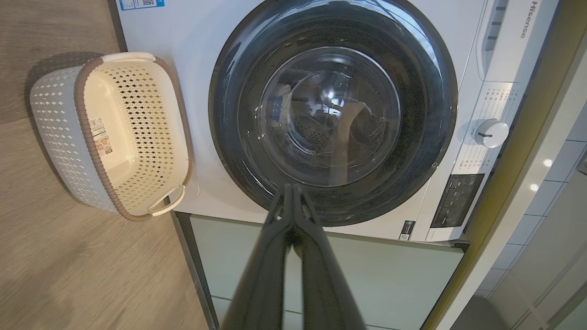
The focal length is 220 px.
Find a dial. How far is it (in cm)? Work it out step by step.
Position in the image: (491, 132)
Opposite edges: (477, 127), (505, 139)
Size in pixels = √((505 - 477)² + (139 - 127)²) = 30 px
True size ≈ 5.7 cm
Depth = focal length × true size / size in pixels = 220 × 5.7 / 30 = 41.8 cm
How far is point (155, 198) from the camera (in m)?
0.46
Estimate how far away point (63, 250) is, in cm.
39.4
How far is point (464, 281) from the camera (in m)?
0.53
